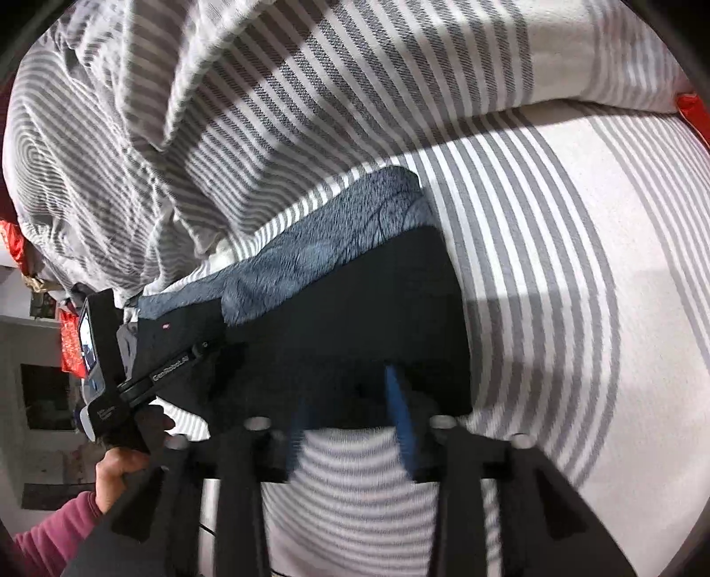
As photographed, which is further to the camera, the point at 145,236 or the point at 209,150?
the point at 145,236

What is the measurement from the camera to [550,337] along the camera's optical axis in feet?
0.44

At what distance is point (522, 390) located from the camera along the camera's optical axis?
140mm

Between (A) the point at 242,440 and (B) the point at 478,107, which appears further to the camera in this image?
(B) the point at 478,107

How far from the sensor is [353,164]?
0.23 metres

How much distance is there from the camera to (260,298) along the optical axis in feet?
0.73

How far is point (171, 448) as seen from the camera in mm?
62

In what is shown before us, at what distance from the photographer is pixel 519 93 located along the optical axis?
127 mm

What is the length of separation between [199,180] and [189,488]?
287mm

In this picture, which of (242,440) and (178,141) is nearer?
(242,440)

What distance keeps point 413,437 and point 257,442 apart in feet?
0.16

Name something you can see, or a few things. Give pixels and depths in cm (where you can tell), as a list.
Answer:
- grey-and-white striped sheet [555,311]: 13.6 cm
- dark pink sleeve [53,533]
- red cushion [695,116]

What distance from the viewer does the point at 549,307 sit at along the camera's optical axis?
0.456 feet

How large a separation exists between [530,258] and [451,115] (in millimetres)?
126

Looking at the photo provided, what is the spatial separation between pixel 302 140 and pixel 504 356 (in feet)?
0.71

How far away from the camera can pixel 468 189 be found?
183mm

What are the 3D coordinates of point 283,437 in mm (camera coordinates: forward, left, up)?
(77, 22, -44)

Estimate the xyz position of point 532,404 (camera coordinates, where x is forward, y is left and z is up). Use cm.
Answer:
(13.3, -11.1, -6.6)
